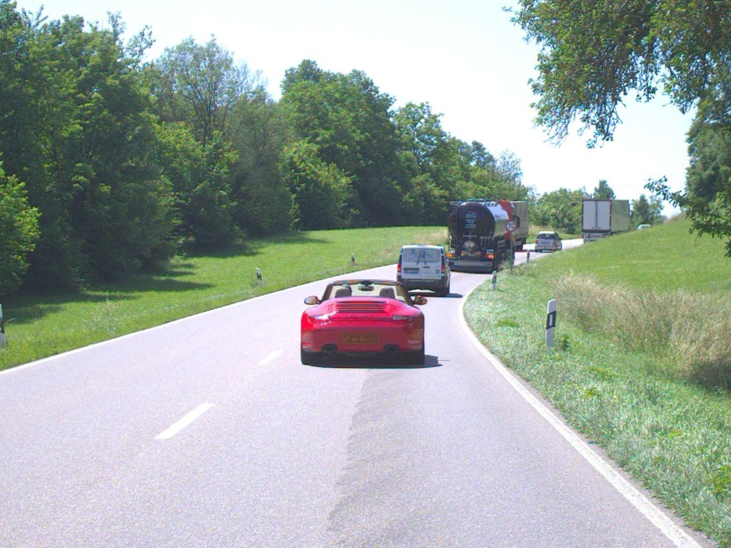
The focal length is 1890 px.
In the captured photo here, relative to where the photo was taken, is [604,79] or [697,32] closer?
[697,32]

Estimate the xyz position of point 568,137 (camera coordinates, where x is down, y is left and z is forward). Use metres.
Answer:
(-2.23, -3.34, 31.01)

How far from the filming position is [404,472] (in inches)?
545

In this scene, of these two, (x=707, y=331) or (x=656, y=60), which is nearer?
(x=656, y=60)

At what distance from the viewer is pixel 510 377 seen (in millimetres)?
25119

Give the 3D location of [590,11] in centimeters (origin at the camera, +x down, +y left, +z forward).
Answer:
(-407, -352, 2951)

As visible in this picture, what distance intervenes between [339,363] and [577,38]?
22.7ft

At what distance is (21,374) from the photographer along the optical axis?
26.0 metres

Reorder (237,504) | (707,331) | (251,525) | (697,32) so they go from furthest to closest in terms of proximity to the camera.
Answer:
(707,331)
(697,32)
(237,504)
(251,525)

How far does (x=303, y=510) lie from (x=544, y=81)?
70.8ft

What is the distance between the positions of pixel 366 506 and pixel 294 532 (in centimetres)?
115

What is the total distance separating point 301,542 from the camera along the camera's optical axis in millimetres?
10437

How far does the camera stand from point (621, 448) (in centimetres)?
1512

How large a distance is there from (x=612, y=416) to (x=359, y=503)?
5.17 m

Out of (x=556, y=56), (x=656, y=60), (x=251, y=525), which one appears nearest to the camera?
(x=251, y=525)

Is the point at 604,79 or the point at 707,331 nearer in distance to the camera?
the point at 604,79

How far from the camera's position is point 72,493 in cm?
1263

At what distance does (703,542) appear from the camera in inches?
405

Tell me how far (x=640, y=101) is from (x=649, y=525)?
21.0 meters

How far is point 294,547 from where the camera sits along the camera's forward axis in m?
10.2

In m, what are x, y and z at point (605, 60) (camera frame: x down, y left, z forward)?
(-3.21, -3.63, 28.56)

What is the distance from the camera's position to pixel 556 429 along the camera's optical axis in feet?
57.0

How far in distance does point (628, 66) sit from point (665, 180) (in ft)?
6.55
